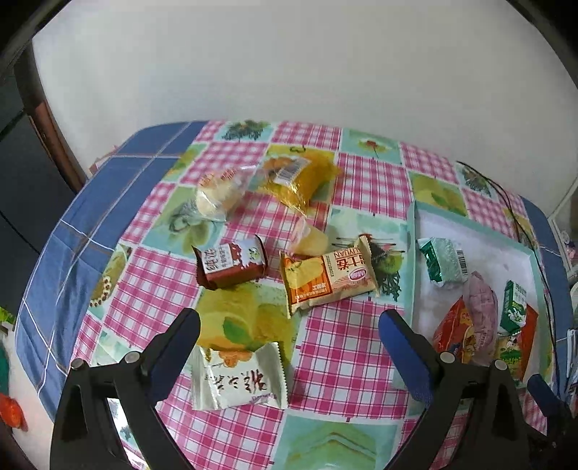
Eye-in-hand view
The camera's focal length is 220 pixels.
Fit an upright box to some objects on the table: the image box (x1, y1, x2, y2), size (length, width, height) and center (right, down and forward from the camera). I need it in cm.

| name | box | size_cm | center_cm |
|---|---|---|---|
| white snack package | [190, 342, 288, 411] | [8.8, 6.2, 2.2] | [-4.8, 12.8, 16.4] |
| yellow snack package | [281, 235, 379, 317] | [9.3, 5.7, 3.8] | [4.0, 4.0, 21.4] |
| brown snack package | [194, 235, 268, 290] | [7.3, 4.2, 2.7] | [-5.9, 3.2, 22.8] |
| white snack package | [195, 166, 257, 222] | [12.0, 4.7, 4.9] | [-7.1, -6.6, 28.3] |

